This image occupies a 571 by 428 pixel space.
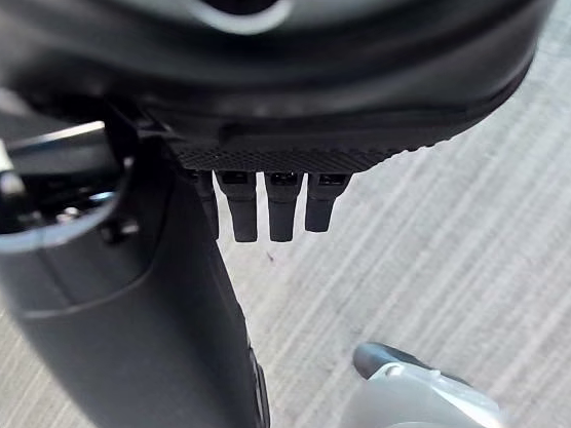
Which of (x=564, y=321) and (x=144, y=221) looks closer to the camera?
(x=144, y=221)

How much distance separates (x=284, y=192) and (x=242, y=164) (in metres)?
0.06

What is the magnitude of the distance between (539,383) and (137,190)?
66.4 centimetres

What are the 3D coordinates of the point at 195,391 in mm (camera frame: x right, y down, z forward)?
(-20, 39, 67)

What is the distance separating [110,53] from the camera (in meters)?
0.05

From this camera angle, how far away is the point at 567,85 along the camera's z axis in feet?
1.72

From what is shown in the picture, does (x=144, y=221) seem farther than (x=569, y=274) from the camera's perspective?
No

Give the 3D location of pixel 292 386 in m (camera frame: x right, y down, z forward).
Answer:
(0.013, 0.361, 0.638)

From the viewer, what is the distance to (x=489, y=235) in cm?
53.5

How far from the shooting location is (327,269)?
2.100 feet

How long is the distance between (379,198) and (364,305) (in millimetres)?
213

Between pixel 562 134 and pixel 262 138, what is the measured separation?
66.1 centimetres

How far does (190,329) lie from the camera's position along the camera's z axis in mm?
63

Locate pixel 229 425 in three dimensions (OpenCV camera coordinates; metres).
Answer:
(-0.014, 0.053, 0.076)

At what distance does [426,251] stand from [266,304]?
0.36 m

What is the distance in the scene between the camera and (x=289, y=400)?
0.64m

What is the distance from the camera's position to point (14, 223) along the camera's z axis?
2.03 inches

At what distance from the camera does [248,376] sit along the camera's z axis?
3.28 inches

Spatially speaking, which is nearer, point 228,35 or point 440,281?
point 228,35

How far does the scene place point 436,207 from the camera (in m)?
0.57

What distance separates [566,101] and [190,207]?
69.8 cm
